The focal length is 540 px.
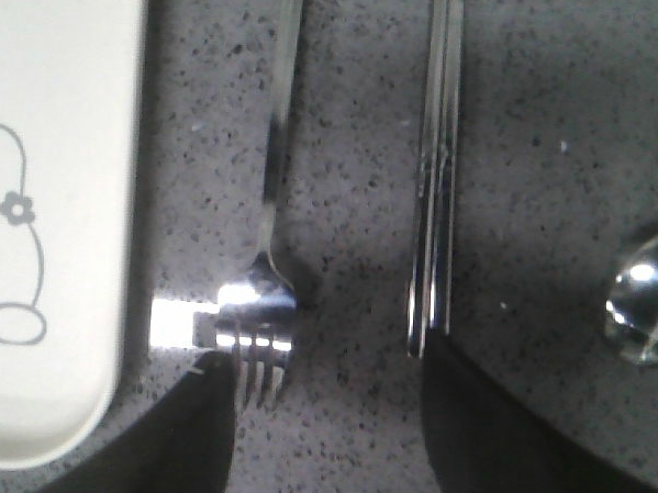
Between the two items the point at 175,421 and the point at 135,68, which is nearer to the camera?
the point at 175,421

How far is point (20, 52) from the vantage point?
0.581 ft

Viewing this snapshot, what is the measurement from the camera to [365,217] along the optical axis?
181mm

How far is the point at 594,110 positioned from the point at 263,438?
15.5 cm

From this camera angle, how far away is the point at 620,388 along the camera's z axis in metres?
0.18

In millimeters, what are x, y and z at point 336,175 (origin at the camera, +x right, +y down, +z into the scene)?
(3, -24, 180)

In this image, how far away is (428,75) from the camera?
17.8cm

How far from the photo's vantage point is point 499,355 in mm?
182

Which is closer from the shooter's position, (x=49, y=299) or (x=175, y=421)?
(x=175, y=421)

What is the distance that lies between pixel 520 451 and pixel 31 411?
165 millimetres

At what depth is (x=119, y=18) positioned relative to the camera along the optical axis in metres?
0.18

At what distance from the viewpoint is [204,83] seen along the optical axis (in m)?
0.18

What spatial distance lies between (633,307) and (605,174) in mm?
45

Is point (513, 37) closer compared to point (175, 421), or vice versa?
point (175, 421)

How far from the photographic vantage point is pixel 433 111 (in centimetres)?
17.8

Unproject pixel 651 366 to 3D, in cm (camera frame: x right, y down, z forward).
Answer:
(10.6, 3.9, 18.2)

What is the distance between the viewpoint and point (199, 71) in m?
0.18

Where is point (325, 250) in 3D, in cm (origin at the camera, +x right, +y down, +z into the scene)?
(-0.1, 0.1, 18.1)

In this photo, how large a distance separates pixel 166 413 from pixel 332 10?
0.14 metres

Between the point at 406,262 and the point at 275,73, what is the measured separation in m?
0.08

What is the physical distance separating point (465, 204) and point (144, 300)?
11.2 cm
